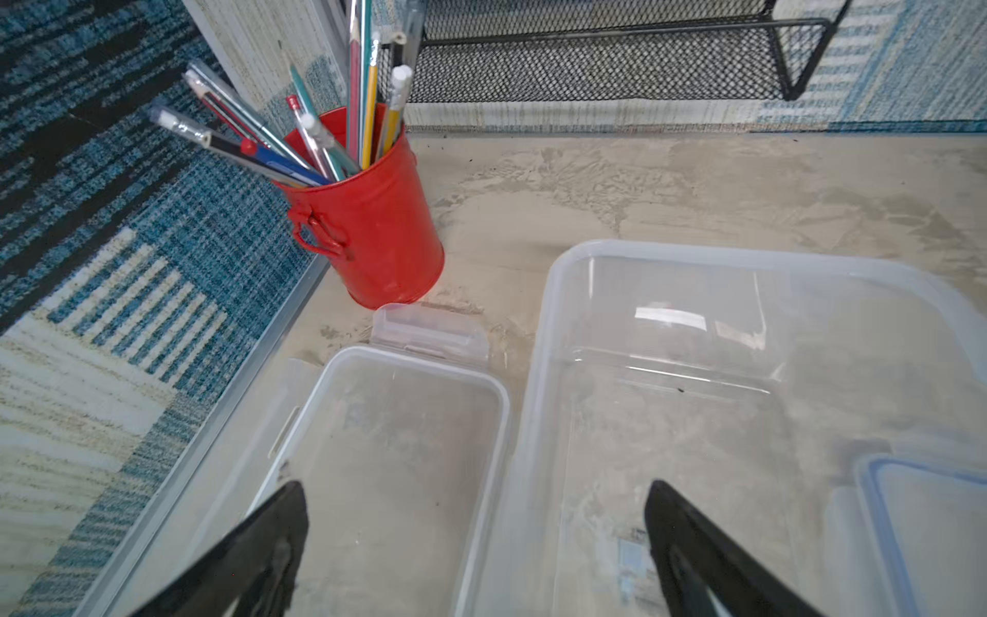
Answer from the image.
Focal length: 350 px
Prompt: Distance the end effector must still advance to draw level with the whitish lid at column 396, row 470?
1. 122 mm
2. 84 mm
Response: 2

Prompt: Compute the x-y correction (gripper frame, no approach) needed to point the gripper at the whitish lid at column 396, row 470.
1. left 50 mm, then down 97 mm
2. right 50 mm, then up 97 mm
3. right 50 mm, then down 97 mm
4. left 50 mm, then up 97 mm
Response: 1

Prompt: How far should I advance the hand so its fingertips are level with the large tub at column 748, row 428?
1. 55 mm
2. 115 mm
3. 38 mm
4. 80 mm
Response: 4

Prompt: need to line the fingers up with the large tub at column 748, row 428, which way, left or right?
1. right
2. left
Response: 1

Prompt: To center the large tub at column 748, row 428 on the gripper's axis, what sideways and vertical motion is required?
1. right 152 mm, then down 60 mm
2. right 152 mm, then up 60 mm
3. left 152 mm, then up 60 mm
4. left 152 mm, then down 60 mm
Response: 1

